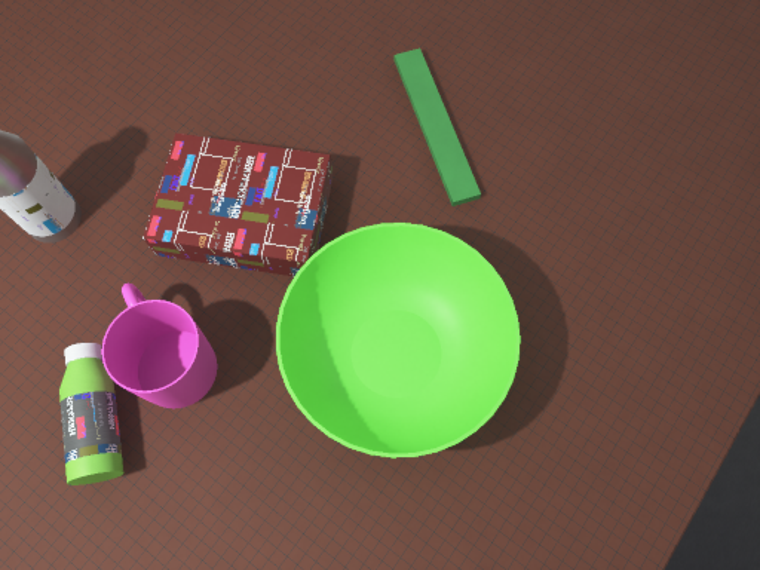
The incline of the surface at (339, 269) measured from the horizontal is 58°.
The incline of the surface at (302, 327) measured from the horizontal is 56°.
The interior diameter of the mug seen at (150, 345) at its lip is 73 mm.
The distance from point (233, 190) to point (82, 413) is 230 mm.
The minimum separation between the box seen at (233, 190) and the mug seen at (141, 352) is 47 mm.
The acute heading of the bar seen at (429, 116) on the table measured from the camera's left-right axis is 72°.
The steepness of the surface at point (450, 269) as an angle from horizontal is 57°.
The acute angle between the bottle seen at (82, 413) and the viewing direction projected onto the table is 13°.
